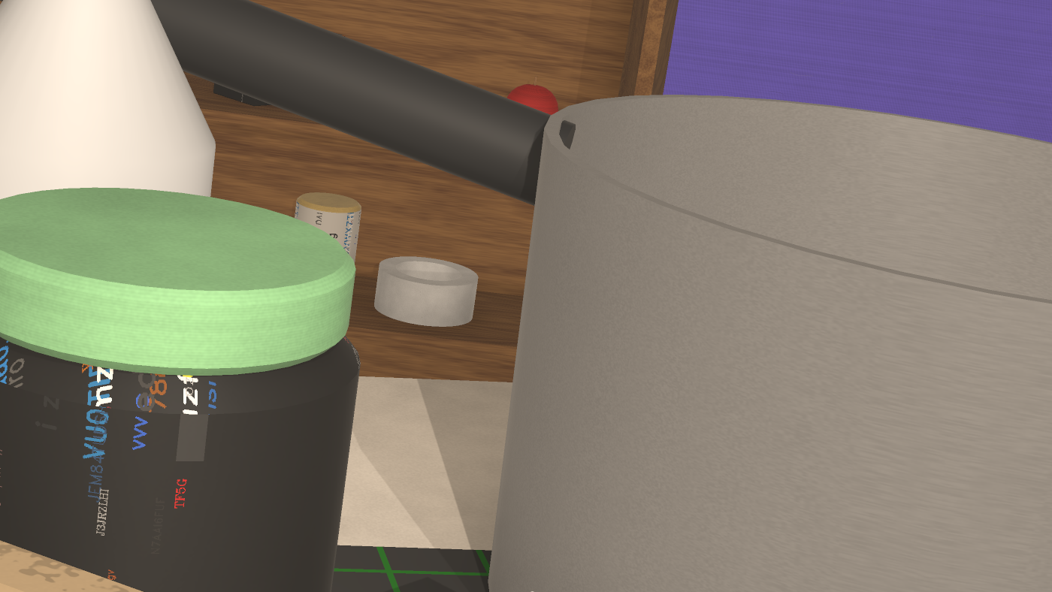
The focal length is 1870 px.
In this photo, of the spot at pixel (181, 125) and the spot at pixel (93, 488), the more distant one is the spot at pixel (181, 125).
The spot at pixel (146, 209) sits 0.355 m from the camera.
The camera is separated from the spot at pixel (820, 83) by 2.744 m.
